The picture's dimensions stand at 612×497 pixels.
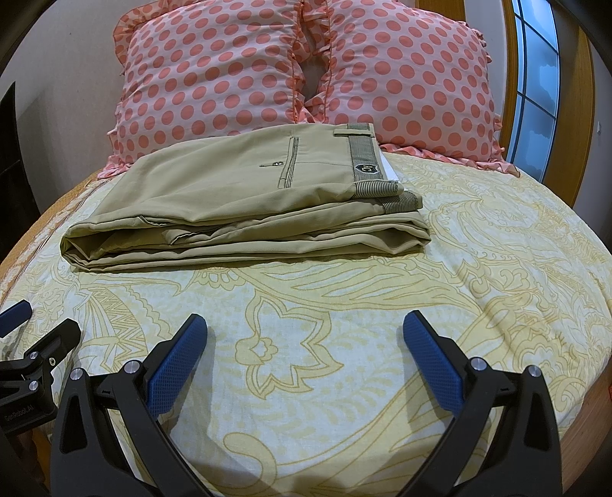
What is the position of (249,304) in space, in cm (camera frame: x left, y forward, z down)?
(3.1, 12.7, 3.1)

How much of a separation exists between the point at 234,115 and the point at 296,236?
0.324 meters

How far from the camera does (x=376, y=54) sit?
0.298 m

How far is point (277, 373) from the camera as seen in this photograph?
96mm

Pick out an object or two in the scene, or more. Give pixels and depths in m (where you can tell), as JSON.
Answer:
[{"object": "wood-framed window", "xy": [536, 84]}, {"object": "yellow patterned bedsheet", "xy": [344, 314], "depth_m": 0.121}]

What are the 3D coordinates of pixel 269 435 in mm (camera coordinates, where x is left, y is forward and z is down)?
(15, 73, 76)

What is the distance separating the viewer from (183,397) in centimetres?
8.3

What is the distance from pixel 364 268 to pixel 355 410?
0.088 m

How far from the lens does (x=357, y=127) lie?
0.281 metres

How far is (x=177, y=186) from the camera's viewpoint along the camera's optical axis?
22.1cm

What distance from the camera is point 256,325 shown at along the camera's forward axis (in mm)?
117

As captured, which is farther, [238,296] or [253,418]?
[238,296]

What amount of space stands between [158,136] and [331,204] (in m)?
0.417

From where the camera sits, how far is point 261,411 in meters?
0.082

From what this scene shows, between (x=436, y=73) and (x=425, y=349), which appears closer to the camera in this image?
(x=425, y=349)

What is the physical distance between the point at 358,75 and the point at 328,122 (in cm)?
11.3

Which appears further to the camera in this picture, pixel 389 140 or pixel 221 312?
pixel 389 140

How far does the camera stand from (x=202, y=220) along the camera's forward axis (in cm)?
14.8
